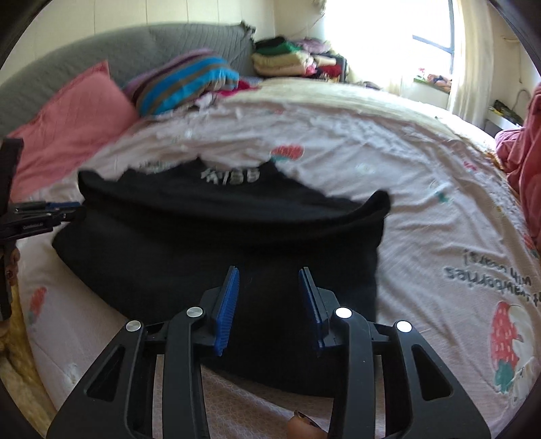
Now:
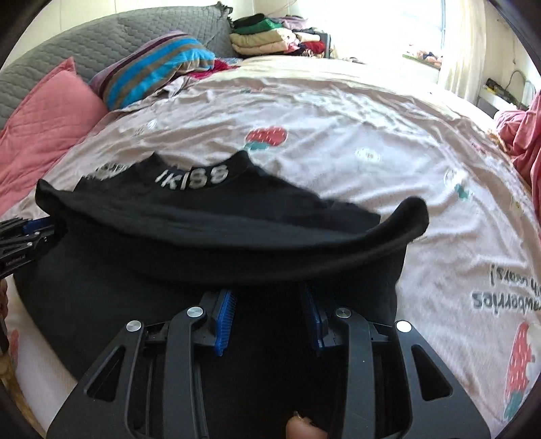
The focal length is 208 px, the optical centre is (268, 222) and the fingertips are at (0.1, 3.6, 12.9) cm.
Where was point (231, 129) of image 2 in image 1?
[259, 145]
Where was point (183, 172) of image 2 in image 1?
[223, 171]
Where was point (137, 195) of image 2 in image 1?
[185, 187]
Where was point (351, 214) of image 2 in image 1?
[345, 204]
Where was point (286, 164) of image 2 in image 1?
[302, 172]
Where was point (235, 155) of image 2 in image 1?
[265, 163]
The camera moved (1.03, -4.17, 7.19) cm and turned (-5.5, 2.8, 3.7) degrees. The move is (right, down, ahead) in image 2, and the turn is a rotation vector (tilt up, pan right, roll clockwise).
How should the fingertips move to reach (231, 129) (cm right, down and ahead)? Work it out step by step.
Match in image 1: (259, 145)
Lens distortion: too large to triangulate
Estimated depth: about 30.2 cm
Right of the camera: about -5.9 cm
Down from the camera: about -14.6 cm
Offset = (right, down, depth) - fingertips = (-5.9, -14.6, 30.2) - (0.1, 3.6, 12.9) = (-6.0, -18.2, 17.3) cm
Would the fingertips close on that exact spot? no
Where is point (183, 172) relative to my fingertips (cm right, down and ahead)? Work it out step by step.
Match in image 1: (223, 171)
Lens distortion: too large to triangulate
Estimated depth: about 22.4 cm
Right of the camera: about -9.9 cm
Down from the camera: about -5.8 cm
Offset = (right, down, depth) - fingertips = (-9.9, -5.8, 22.4) - (0.1, 3.6, 12.9) = (-10.0, -9.4, 9.5) cm
Would the fingertips close on that exact spot? no
